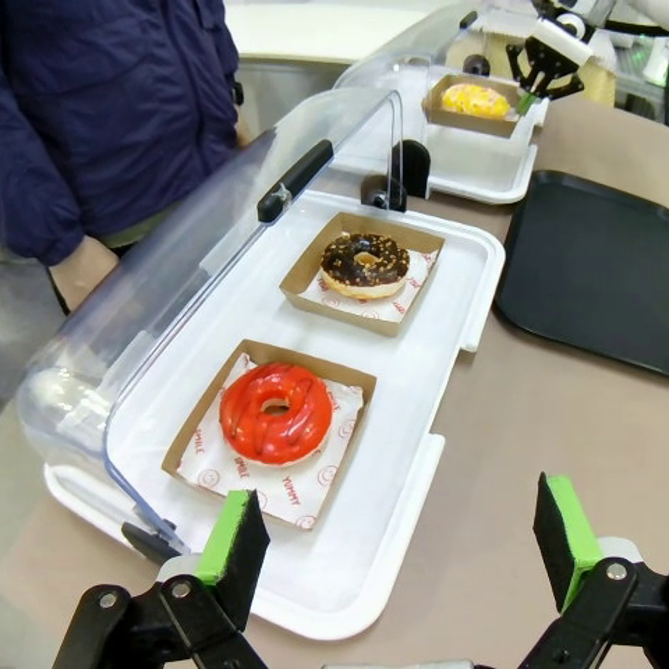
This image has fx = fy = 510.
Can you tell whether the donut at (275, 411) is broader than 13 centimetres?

no

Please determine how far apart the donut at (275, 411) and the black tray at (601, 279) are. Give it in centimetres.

around 40.9 centimetres

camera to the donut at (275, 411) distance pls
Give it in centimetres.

around 40.4 centimetres

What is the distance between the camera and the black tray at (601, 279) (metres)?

around 0.555 metres

